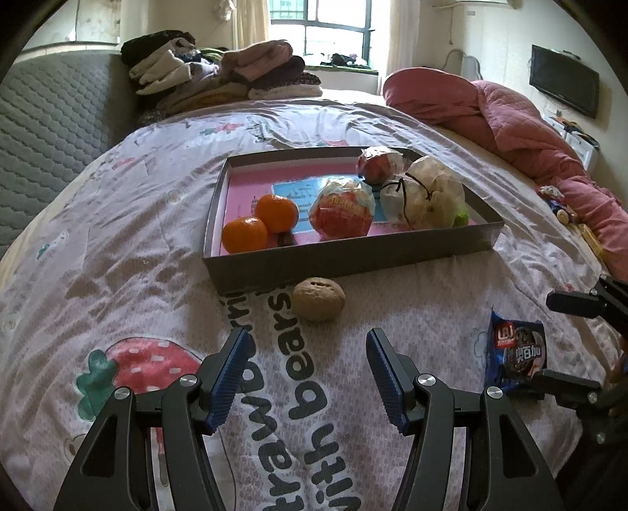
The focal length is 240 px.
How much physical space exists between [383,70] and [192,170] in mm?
3024

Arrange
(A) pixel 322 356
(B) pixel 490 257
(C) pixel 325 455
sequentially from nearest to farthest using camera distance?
(C) pixel 325 455
(A) pixel 322 356
(B) pixel 490 257

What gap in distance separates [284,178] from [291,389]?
0.270m

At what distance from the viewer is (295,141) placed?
437mm

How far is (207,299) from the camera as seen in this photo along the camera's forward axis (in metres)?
0.177

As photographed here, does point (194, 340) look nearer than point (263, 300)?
Yes

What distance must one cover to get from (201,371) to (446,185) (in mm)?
245

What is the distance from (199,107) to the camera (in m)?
0.925

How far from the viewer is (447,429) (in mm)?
52

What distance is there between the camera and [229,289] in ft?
0.597

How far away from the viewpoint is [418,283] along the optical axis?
0.184 meters

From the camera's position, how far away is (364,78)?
222.2cm

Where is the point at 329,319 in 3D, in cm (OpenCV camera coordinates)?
(1.3, 3.4, 16.2)

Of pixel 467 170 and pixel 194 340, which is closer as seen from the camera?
pixel 194 340

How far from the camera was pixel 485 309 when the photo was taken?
0.164m

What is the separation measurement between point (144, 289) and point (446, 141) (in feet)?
2.209

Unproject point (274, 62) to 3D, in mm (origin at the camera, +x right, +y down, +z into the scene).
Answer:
(-173, -1008, 853)

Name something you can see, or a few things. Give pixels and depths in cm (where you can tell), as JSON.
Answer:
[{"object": "walnut", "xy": [319, 299], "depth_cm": 14.7}, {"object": "blue cookie packet", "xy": [518, 352]}, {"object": "tray", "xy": [353, 256], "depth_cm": 18.1}]
